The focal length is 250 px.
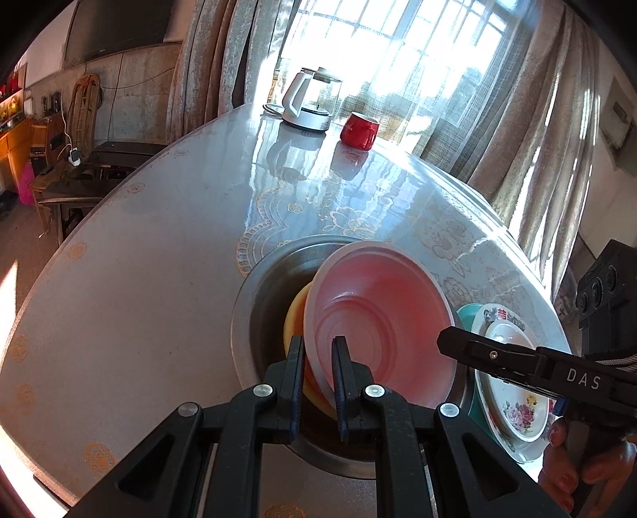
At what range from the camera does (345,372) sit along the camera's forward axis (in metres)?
0.088

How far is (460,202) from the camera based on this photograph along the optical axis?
0.592 m

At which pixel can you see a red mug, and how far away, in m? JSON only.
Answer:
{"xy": [358, 130], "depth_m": 0.518}

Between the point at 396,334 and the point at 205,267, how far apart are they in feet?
0.558

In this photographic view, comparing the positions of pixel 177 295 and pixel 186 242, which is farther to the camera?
pixel 186 242

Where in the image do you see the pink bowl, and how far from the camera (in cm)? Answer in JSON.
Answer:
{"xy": [378, 319], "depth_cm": 17.4}

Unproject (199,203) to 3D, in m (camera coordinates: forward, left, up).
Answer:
(0.256, 0.139, 0.087)

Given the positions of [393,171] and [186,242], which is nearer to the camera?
[186,242]

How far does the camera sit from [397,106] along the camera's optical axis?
848 millimetres

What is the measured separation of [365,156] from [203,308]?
0.528 meters

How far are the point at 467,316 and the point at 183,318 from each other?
286 mm

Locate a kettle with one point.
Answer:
(311, 100)

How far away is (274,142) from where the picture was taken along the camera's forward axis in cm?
44.1

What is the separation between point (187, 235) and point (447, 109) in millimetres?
1204

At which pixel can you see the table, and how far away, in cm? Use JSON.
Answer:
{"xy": [139, 279], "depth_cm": 17.2}

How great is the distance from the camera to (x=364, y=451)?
0.101 metres

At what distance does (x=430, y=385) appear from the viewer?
0.137m

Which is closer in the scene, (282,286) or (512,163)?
(282,286)

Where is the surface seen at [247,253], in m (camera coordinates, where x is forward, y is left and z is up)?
(0.229, 0.067, 0.023)

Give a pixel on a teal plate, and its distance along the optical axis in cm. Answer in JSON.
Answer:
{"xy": [466, 315], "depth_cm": 24.2}

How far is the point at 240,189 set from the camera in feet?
0.971

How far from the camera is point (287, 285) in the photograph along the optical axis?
0.160 meters

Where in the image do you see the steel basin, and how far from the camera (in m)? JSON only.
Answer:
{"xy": [255, 303], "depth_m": 0.137}
